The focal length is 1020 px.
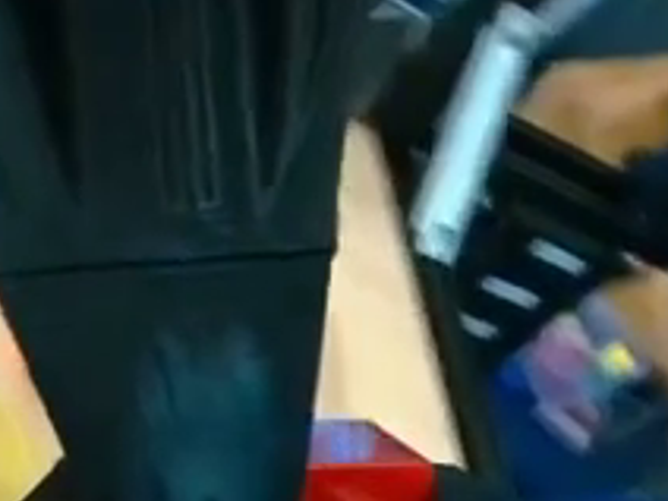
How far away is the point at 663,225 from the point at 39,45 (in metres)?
0.767

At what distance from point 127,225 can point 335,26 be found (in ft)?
0.071

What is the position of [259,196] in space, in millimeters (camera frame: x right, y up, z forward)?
(-6, 4, 81)

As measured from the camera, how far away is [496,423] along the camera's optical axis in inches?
21.60

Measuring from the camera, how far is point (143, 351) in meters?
0.081

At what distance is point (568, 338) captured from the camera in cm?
111.4

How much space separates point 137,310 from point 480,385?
494mm

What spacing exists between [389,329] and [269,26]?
46.8 cm

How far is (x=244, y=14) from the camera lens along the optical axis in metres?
0.078

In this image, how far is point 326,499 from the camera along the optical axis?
9.5 cm

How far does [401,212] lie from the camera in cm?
63.3

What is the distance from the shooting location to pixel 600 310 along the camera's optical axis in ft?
3.818

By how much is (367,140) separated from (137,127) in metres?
0.595

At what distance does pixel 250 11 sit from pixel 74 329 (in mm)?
28

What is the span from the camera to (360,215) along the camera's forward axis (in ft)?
1.967

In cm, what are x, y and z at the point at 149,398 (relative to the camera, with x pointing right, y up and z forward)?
(-1.5, -1.2, 8.1)

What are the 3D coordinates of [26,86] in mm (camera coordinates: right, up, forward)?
(-24, 13, 76)

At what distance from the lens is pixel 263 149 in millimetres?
80
